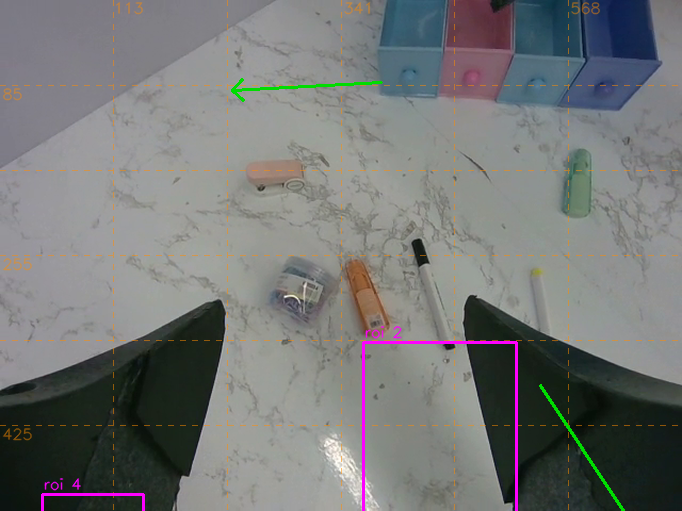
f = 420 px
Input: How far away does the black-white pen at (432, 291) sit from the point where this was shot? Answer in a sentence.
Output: The camera sees the black-white pen at (432, 291) at a depth of 44.0 cm.
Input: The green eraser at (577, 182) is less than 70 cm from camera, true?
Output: Yep
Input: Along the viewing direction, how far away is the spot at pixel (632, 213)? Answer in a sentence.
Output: The range from the camera to the spot at pixel (632, 213) is 45.9 cm.
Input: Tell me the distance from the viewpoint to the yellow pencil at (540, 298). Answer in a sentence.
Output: The yellow pencil at (540, 298) is at a depth of 43.1 cm.
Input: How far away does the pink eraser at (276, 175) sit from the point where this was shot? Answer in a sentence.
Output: From where the picture was taken, the pink eraser at (276, 175) is about 47.3 cm away.
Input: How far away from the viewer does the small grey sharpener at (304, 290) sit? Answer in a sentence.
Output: The camera is separated from the small grey sharpener at (304, 290) by 40.3 cm.
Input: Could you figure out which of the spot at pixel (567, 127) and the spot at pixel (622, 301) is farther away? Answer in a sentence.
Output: Comparing how far the spot at pixel (567, 127) and the spot at pixel (622, 301) are from the camera, the farther is the spot at pixel (567, 127).
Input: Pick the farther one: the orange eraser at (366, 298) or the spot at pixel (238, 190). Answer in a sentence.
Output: Seen from the camera, of the orange eraser at (366, 298) and the spot at pixel (238, 190) the further one is the spot at pixel (238, 190).
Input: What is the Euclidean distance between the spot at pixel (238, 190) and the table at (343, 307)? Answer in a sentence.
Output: The direct distance between the spot at pixel (238, 190) and the table at (343, 307) works out to 19.6 cm.
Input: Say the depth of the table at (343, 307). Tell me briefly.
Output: The depth of the table at (343, 307) is 45.2 cm.
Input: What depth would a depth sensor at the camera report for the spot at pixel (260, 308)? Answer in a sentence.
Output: The spot at pixel (260, 308) has a depth from the camera of 45.9 cm.
